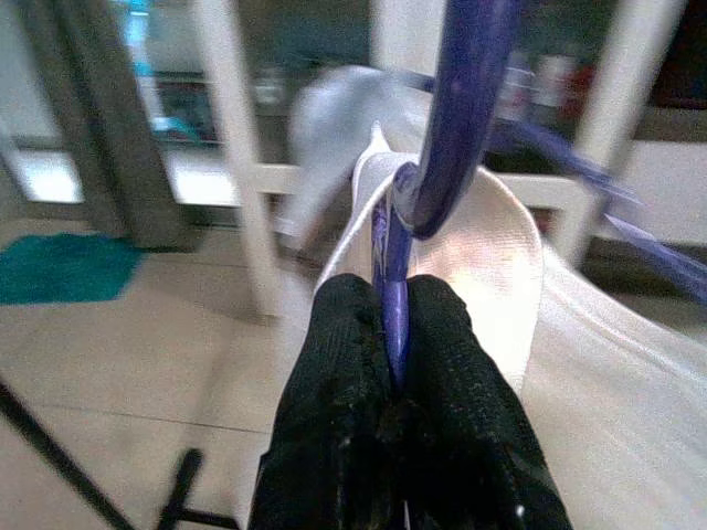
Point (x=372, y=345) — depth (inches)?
2.7

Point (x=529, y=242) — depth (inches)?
5.0

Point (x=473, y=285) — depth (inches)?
5.5

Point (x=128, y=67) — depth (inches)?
38.9

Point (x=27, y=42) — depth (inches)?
37.3

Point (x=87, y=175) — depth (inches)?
43.4

